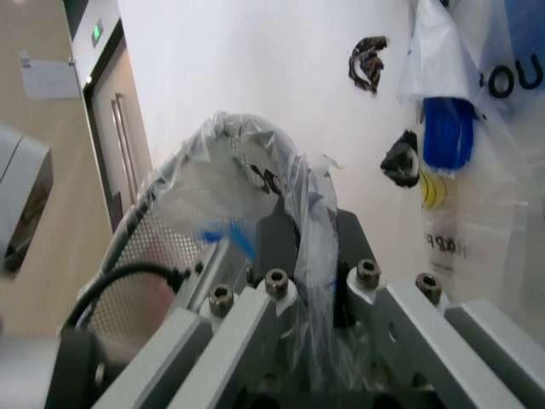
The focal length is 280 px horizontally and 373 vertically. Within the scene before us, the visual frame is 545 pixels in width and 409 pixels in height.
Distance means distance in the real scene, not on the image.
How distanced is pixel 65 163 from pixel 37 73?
1.663 feet

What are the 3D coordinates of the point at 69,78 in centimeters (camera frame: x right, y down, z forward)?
(-148.3, -70.9, 203.6)

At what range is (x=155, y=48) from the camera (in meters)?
0.796

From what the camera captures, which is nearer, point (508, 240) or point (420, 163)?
point (508, 240)

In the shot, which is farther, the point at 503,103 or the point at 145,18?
the point at 145,18

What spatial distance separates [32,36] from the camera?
192.1 cm

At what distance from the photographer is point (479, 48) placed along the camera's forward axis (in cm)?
35.3

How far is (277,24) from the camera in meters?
0.537

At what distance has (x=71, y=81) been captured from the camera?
6.700 feet

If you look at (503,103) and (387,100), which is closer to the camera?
(503,103)

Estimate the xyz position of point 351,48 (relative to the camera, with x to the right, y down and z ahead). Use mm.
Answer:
(136, -196, 455)

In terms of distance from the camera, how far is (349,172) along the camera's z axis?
1.579 ft

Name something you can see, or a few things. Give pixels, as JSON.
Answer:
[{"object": "bag", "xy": [255, 154]}]

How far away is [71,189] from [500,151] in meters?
2.231

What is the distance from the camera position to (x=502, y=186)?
0.961 ft

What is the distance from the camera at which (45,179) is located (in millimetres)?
123

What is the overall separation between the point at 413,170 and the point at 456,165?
86 millimetres

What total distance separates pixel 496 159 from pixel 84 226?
217.6 cm
